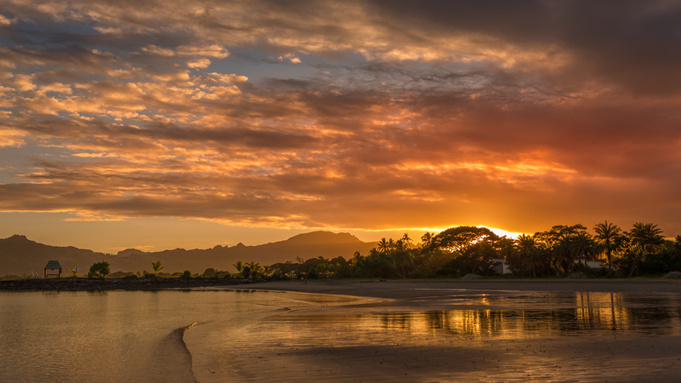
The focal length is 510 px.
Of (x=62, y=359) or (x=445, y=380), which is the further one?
(x=62, y=359)

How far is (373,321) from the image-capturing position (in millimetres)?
28984

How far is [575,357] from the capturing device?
15.6 meters

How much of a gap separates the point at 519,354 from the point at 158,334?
63.8 feet

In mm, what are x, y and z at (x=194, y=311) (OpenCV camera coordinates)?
(-13320, 10912, 46406)

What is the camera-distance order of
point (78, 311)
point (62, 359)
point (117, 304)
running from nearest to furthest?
1. point (62, 359)
2. point (78, 311)
3. point (117, 304)

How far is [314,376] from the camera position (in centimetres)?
1386

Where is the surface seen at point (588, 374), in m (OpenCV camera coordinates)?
(6.37, 4.71, 13.06)

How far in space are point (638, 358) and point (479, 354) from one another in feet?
15.1

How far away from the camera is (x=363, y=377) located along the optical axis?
13609 mm

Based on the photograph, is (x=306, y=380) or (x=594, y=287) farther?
(x=594, y=287)

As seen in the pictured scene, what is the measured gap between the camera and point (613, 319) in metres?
26.3

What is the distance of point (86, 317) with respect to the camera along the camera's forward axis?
41344mm

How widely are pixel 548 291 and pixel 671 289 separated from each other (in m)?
12.2

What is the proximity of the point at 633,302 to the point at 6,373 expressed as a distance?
39.1m

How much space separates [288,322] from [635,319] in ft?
60.3

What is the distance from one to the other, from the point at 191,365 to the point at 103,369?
3.26m

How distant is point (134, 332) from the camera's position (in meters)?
29.7

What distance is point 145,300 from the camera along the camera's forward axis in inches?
2709

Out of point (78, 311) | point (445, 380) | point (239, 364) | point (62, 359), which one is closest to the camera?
point (445, 380)

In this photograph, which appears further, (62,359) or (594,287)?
(594,287)

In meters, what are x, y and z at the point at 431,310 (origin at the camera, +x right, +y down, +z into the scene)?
(6.37, 8.34, 35.72)

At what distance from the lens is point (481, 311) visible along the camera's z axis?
33.0 metres
